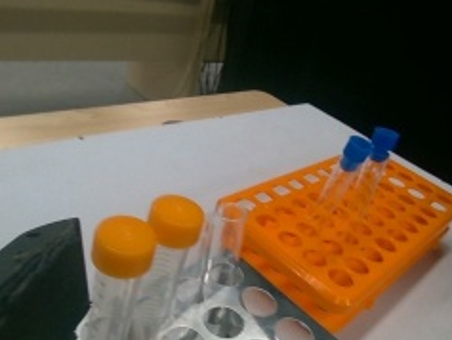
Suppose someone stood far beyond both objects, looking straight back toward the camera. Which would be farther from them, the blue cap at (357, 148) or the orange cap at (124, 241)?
the orange cap

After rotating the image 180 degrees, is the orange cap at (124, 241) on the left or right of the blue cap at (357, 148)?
right

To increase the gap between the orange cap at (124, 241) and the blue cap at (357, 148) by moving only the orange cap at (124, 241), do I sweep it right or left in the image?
left

